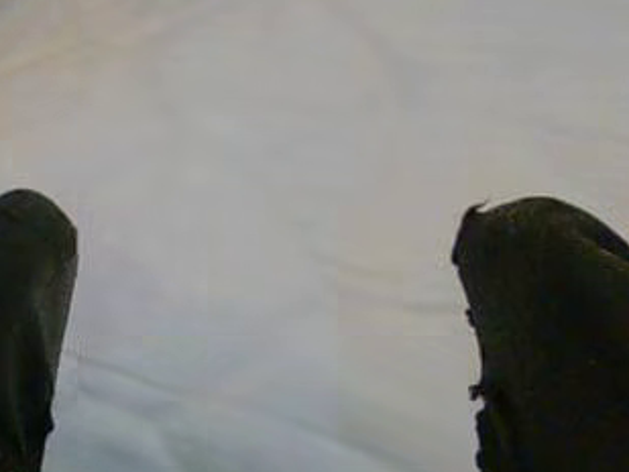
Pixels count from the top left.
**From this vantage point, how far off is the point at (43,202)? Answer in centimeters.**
9.9 centimeters

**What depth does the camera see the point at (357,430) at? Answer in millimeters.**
288 millimeters

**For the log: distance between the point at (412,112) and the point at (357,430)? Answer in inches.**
5.5 inches

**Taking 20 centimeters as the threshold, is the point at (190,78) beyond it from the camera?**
yes

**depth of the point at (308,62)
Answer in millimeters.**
397 millimeters

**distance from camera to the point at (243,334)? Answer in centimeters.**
31.2 centimeters

